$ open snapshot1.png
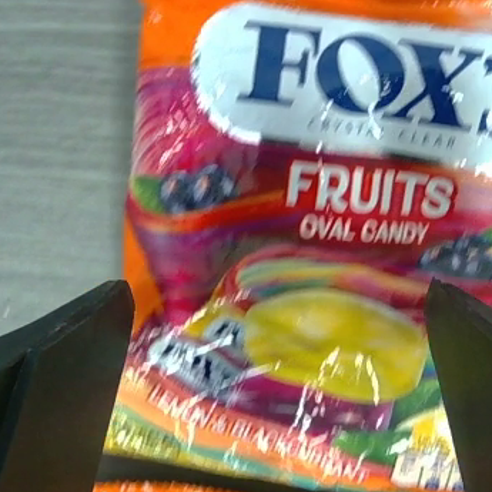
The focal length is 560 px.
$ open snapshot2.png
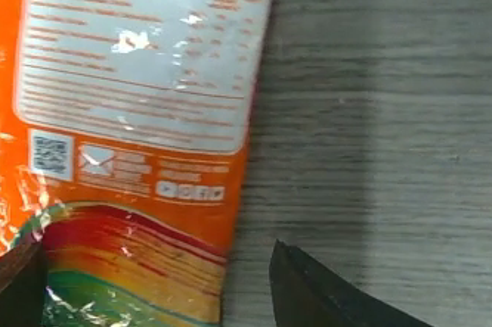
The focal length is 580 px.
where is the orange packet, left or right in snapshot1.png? right
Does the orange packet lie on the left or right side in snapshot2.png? left
